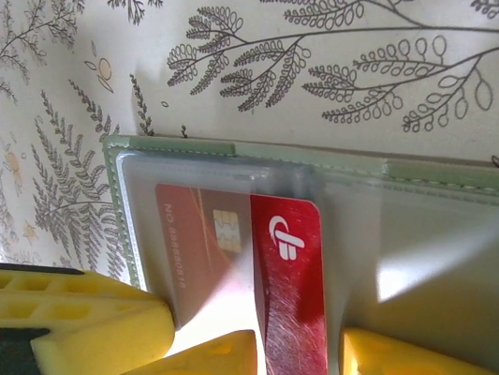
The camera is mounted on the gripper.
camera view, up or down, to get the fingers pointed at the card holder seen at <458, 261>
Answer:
up
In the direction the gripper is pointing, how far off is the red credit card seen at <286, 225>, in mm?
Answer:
7
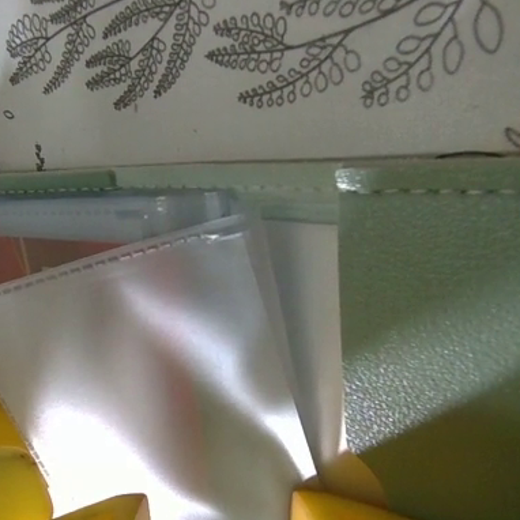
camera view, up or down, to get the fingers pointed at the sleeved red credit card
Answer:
up
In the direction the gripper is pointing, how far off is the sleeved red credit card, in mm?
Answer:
45
